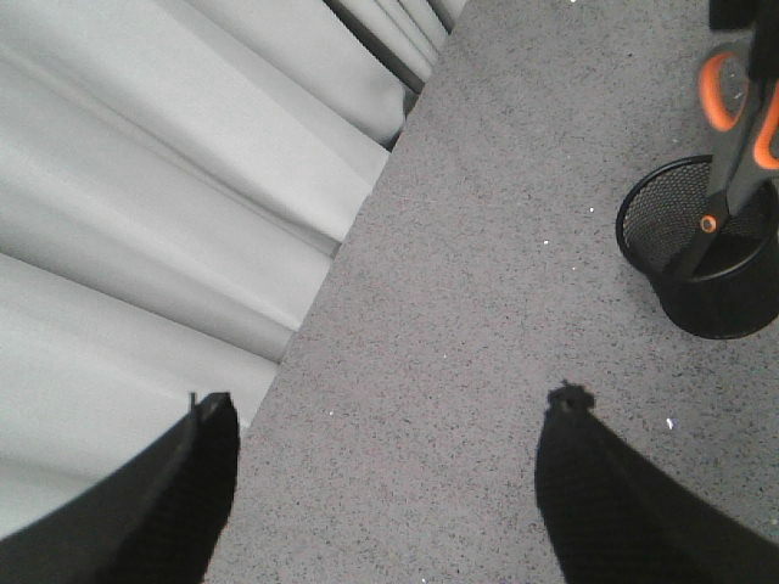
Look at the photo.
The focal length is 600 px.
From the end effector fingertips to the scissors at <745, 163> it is 31cm.
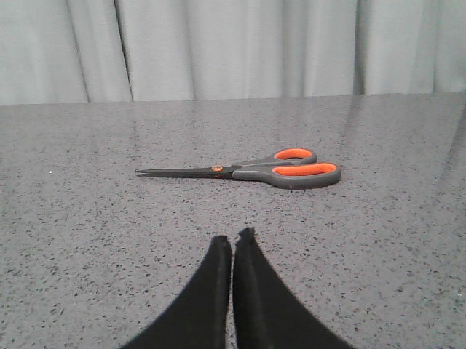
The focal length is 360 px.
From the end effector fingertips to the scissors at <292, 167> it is 24cm.
